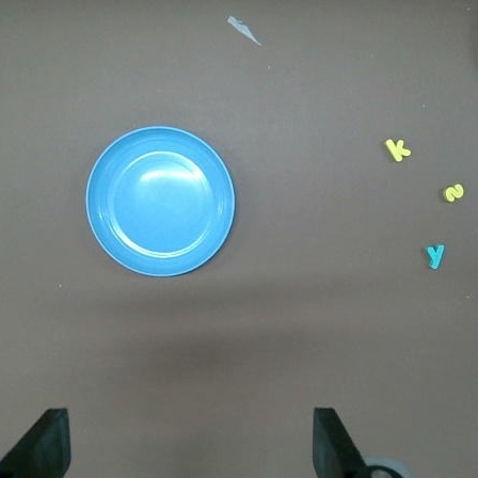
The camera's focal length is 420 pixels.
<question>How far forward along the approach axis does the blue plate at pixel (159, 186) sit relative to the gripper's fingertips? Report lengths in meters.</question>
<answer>0.414 m</answer>
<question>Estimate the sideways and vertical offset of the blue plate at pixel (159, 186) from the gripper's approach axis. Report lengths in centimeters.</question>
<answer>7.1 cm to the left, 12.8 cm up</answer>
